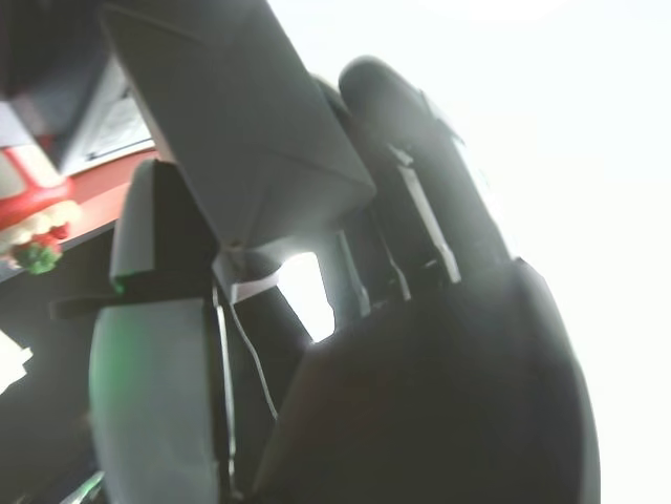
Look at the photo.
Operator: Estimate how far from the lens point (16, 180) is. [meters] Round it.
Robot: 0.17 meters.
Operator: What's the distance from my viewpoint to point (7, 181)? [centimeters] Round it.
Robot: 17 centimeters.
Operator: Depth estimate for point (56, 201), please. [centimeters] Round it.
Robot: 19 centimeters.
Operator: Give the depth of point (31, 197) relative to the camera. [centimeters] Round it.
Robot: 18 centimeters.
